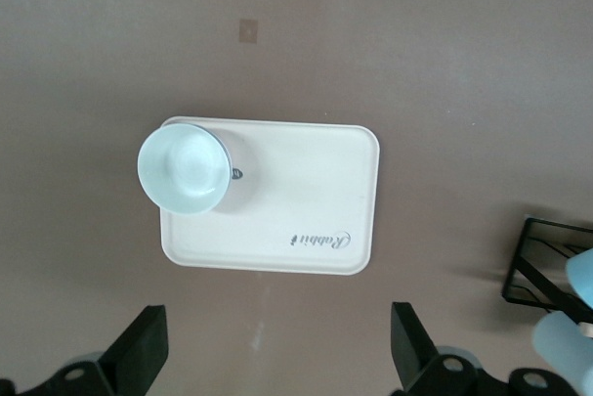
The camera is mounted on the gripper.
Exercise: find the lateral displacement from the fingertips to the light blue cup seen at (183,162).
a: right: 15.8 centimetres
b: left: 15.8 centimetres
b
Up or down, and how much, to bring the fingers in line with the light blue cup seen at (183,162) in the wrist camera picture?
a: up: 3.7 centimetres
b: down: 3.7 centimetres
a
